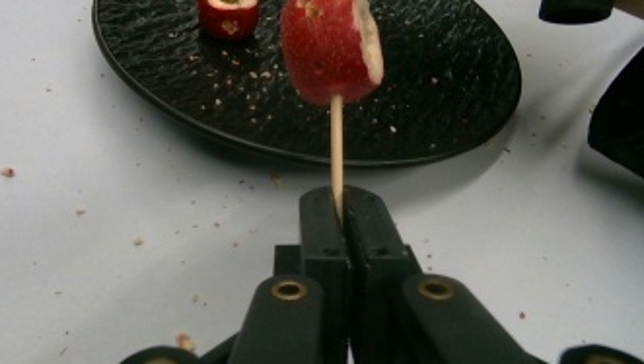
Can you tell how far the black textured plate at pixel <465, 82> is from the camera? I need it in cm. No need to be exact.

21 cm

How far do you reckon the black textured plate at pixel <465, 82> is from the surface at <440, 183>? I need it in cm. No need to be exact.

6 cm

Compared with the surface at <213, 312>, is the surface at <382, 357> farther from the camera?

nope

